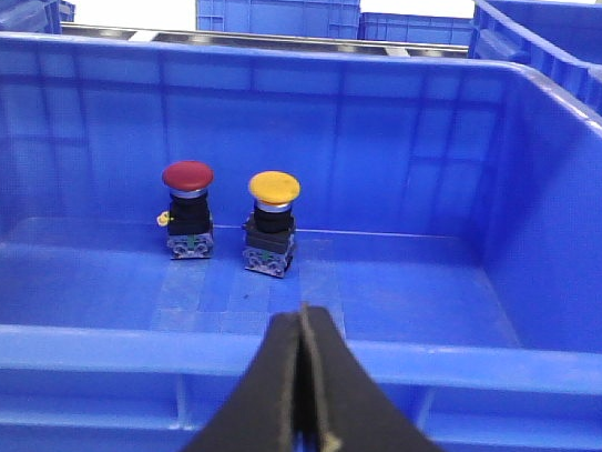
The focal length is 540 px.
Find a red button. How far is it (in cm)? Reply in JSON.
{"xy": [189, 178], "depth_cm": 40.5}
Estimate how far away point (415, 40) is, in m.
1.542
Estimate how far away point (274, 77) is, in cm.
41.0
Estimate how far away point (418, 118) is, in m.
0.427
